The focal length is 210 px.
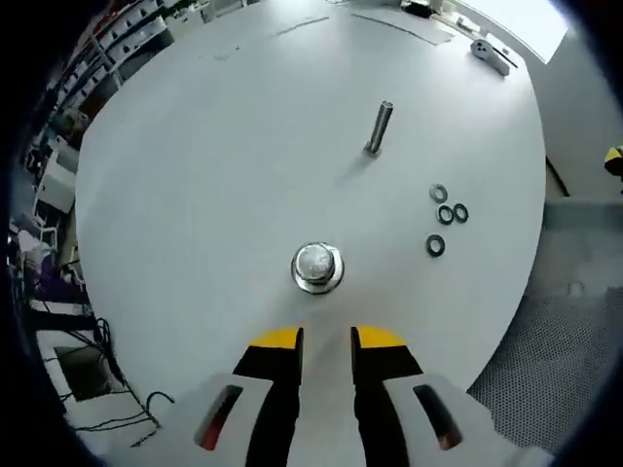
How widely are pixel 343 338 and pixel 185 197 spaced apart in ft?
0.65

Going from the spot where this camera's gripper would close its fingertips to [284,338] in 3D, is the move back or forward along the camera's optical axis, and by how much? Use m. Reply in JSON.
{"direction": "back", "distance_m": 0.036}

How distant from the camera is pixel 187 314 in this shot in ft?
0.48

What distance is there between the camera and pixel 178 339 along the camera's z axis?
0.459 ft

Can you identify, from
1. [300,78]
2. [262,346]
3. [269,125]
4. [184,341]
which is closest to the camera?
[262,346]

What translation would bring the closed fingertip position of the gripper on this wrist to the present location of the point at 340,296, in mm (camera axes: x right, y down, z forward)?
(15, -4, 27)

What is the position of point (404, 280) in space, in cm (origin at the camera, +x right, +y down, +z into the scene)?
(6.5, 3.6, 15.4)

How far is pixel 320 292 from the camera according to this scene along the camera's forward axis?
151 mm

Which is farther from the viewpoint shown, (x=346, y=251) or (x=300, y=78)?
(x=300, y=78)

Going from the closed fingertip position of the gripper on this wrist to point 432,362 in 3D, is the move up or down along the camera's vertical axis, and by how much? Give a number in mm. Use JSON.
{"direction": "down", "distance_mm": 61}

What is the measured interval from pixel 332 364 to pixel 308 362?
19mm

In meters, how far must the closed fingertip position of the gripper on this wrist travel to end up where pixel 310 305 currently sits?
0.03

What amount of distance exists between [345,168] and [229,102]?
0.588 ft

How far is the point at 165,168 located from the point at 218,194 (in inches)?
3.87

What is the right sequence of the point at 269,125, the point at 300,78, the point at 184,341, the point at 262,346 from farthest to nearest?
the point at 300,78
the point at 269,125
the point at 184,341
the point at 262,346

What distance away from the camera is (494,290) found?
0.15 meters

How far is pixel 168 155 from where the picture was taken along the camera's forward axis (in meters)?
0.19

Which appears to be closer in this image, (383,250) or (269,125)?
(383,250)

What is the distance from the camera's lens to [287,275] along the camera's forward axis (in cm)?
15.5

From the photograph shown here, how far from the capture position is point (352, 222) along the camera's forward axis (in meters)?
0.17

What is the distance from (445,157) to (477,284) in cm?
13.5

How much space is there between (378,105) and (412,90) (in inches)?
2.83

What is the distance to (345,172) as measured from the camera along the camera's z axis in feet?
0.57

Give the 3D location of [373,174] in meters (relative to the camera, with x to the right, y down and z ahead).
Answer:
(0.044, -0.054, 0.174)

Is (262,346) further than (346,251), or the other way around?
(346,251)

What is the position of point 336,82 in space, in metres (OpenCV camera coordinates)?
(0.016, -0.193, 0.206)

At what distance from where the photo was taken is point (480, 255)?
6.18 inches
